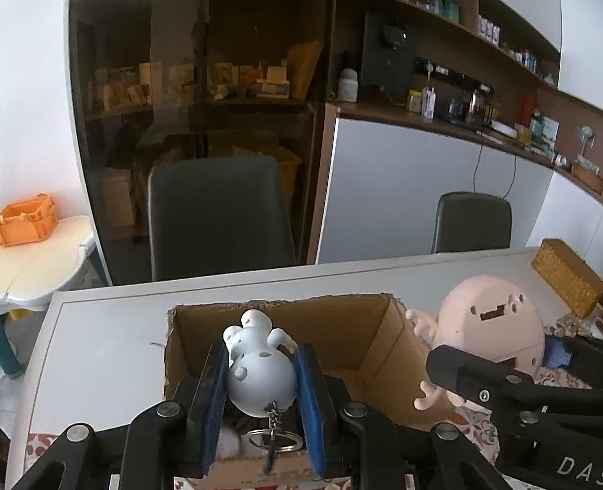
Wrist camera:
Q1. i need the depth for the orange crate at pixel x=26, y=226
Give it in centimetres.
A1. 89.1

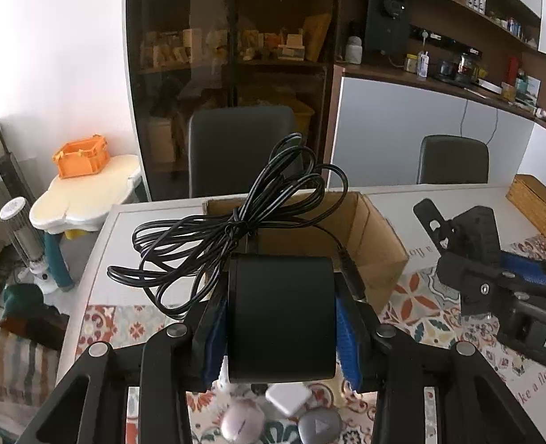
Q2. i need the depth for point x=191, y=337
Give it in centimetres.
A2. 7.8

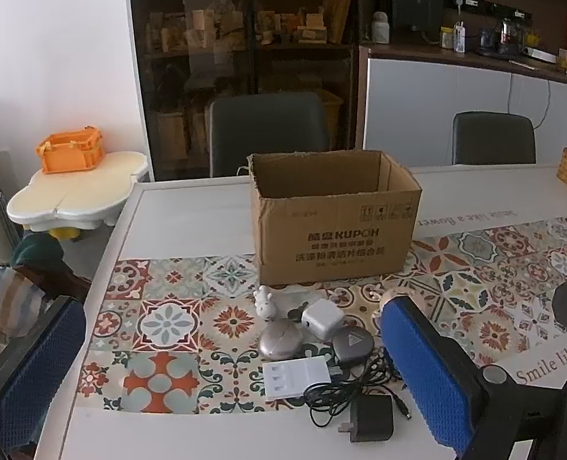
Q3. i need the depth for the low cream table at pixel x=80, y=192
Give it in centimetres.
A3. 126.6

